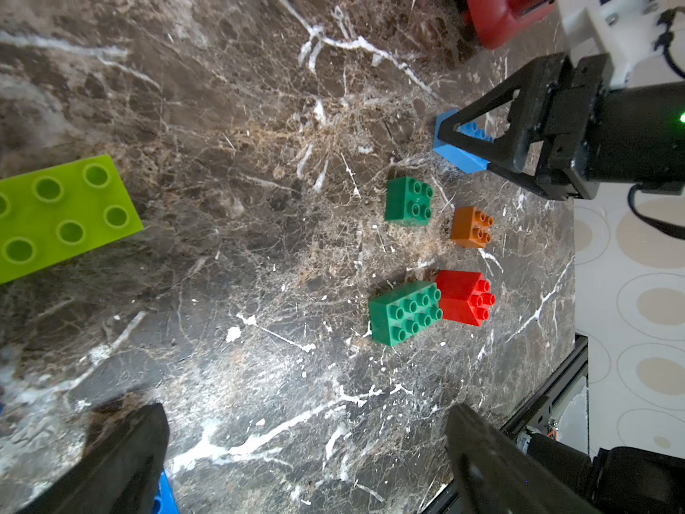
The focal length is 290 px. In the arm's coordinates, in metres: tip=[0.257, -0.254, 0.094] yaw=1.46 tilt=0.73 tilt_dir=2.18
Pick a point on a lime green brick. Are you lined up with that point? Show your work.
Lime green brick: at (16, 227)
Where the gripper would land if lowered vertically: (220, 349)
Gap right in the picture ≈ -0.080 m
Gap up in the picture ≈ 0.061 m
Picture right, in the arm's axes = (cos(yaw), sin(yaw)) = (cos(1.46), sin(1.46)) = (0.111, 0.994)
Picture up, in the arm's axes = (-sin(yaw), cos(yaw)) = (-0.994, 0.111)
Move = gap right * picture right + gap up * picture up = -0.080 * (0.111, 0.994) + 0.061 * (-0.994, 0.111) = (-0.070, -0.073) m
Goal = tip + move = (0.257, -0.254) + (-0.070, -0.073) = (0.187, -0.327) m
Distance to move = sqrt((-0.070)^2 + (-0.073)^2) = 0.101 m
Lined up (within 0.02 m)? 0.101 >= 0.02, so no
